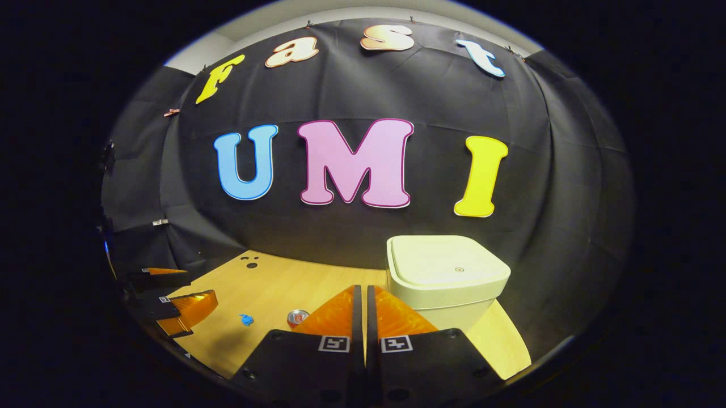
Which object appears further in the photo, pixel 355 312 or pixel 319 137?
pixel 319 137

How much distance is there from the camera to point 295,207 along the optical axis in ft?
2.013

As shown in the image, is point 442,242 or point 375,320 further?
point 442,242

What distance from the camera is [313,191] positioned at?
576mm

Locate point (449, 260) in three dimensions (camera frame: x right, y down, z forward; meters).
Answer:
(0.141, 0.095, 0.261)

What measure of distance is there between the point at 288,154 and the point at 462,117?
0.568 m

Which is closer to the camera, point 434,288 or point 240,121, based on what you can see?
point 434,288

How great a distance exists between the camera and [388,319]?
0.294 ft

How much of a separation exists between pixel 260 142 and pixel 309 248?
50.0 centimetres

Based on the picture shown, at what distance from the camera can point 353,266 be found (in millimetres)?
711

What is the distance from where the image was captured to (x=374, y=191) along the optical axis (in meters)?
0.552

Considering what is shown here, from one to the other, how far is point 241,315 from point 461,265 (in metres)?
0.602

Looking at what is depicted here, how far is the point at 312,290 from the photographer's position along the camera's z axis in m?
0.565

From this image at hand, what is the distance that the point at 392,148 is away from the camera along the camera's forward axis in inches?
19.45

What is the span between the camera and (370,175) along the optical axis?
0.534m

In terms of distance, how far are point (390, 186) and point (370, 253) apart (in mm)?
295

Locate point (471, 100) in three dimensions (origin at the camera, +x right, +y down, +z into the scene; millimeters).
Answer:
(347, -394, 398)
